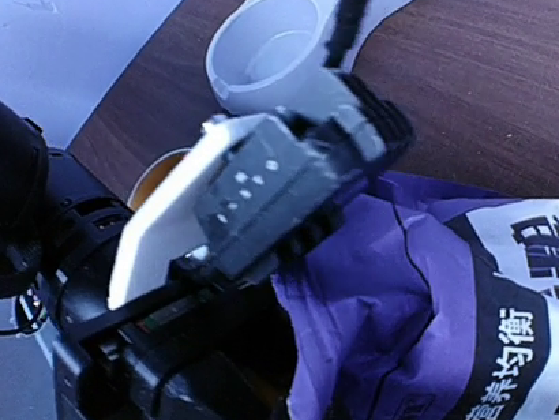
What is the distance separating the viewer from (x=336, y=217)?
0.10 m

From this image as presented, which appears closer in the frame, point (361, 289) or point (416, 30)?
point (361, 289)

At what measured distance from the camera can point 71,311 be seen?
148 millimetres

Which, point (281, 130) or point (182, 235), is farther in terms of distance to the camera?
point (182, 235)

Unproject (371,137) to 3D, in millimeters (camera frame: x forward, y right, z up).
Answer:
(90, 18, 14)

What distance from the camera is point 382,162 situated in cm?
9.7

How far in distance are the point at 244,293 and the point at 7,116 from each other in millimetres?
103

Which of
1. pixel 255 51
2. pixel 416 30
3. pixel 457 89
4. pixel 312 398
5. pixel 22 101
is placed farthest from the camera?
pixel 22 101

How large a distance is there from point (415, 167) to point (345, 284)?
10.92 inches

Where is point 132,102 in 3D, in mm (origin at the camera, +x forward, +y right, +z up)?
(592, -199, 141)

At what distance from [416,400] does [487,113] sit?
0.31m

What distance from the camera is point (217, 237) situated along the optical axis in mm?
108

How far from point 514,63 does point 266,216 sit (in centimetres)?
34.9

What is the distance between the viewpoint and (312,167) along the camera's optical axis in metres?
0.09

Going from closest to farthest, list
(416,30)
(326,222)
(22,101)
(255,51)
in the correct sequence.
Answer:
(326,222) < (416,30) < (255,51) < (22,101)

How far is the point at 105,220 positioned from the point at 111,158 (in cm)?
42.7

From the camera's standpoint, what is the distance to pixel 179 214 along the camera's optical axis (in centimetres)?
11.5

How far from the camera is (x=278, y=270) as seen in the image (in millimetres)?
107

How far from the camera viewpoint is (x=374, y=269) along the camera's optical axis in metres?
0.11

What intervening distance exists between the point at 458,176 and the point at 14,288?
0.31 meters

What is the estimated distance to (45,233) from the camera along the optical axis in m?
0.16

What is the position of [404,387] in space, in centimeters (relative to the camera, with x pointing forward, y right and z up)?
(9.8, 2.8, -4.1)

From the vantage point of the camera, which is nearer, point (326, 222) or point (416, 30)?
point (326, 222)
